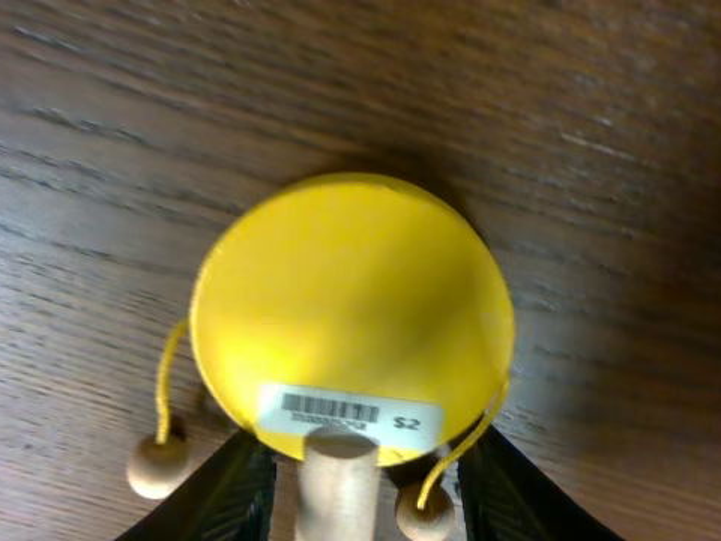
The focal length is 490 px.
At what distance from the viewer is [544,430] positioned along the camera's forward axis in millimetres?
94

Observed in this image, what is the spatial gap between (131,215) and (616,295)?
81mm

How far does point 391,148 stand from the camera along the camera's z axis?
2.83 inches

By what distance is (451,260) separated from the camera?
69 millimetres

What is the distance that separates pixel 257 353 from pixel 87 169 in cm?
3.9

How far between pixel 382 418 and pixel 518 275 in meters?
0.03

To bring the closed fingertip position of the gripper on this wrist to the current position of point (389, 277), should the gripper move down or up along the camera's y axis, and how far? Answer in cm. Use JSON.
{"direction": "up", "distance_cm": 3.3}

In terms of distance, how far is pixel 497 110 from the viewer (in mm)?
69

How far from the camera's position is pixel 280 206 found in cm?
6.8

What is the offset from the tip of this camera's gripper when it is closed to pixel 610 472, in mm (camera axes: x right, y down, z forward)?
(50, 7, 2)

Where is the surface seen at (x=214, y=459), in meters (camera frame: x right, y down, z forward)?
(-0.023, 0.029, 0.075)

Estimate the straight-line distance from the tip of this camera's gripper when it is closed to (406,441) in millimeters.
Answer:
19

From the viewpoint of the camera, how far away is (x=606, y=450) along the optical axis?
0.10 metres

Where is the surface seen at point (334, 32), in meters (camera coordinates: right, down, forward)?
(-0.004, -0.032, 0.066)

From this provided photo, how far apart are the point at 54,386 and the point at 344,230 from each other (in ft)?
0.23

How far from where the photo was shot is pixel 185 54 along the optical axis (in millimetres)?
68

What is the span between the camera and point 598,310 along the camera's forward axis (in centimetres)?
8.2

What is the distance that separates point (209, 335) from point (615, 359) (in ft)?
0.23

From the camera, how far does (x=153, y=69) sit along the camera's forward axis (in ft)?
0.23

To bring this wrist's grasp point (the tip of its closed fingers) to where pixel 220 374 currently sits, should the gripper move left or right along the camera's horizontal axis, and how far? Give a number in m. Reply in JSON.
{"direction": "left", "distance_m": 0.023}

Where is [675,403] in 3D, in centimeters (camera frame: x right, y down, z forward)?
(5.9, 2.5, 8.9)
